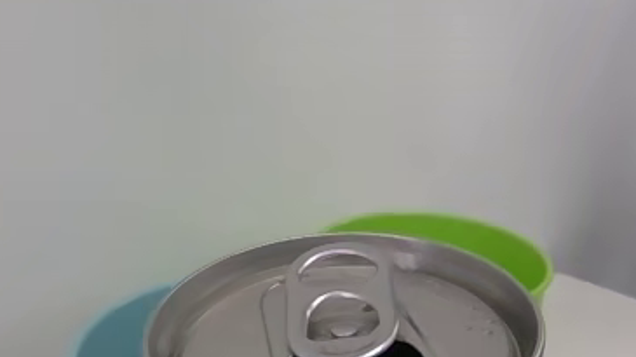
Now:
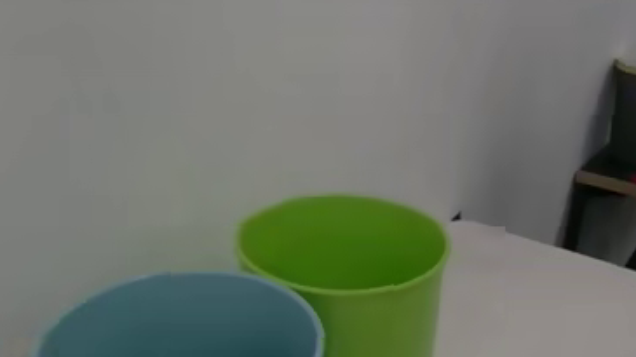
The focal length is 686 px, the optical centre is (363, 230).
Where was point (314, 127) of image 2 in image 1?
[400, 153]
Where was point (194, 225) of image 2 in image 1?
[267, 244]
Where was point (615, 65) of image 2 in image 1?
out of view
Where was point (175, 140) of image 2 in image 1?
[253, 148]
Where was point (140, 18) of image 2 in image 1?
[226, 13]
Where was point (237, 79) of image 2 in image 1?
[323, 91]
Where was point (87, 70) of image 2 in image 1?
[168, 62]
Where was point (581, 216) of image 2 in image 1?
out of view
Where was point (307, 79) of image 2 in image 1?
[396, 100]
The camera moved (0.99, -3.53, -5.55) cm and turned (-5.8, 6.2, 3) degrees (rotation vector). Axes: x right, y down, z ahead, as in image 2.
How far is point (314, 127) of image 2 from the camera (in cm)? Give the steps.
Same point in image 1: (400, 153)
Lens distortion: small
With the camera's turn undone = (400, 153) rotated by (5.8, -6.2, -3) degrees = (320, 82)
Shift in y = 82 - 127 = -45 px
Pixels from centre = 82 - 230 = -148 px
Depth = (focal length * move down - pixels from centre * move ahead) / shift = (686 * (-3.53) - (-148) * (-5.55)) / (-45) = (-2421.58 - 821.4) / (-45) = -3242.98 / (-45) = 72.1 cm
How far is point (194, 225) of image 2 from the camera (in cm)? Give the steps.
Same point in image 1: (267, 244)
Lens distortion: small
With the camera's turn undone = (267, 244) rotated by (5.8, -6.2, -3) degrees = (188, 181)
Shift in y = 181 - 225 = -44 px
Pixels from centre = 181 - 230 = -49 px
Depth = (focal length * move down - pixels from centre * move ahead) / shift = (686 * (-3.53) - (-49) * (-5.55)) / (-44) = (-2421.58 - 271.95) / (-44) = -2693.53 / (-44) = 61.2 cm
